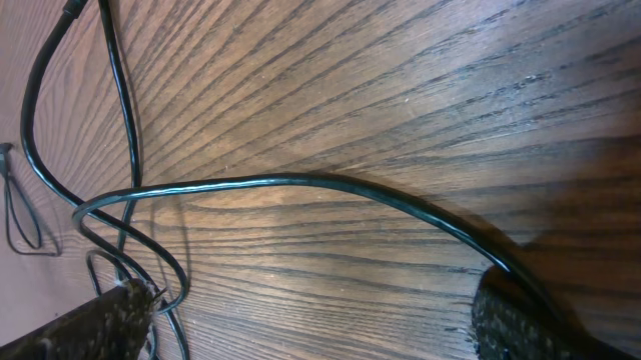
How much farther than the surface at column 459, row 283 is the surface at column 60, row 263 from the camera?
0.356 m.
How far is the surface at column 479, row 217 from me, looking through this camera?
0.091 m.
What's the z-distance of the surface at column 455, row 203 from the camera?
0.094 m.
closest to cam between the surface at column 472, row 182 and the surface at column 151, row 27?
The surface at column 472, row 182.
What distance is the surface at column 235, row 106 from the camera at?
0.138 m.
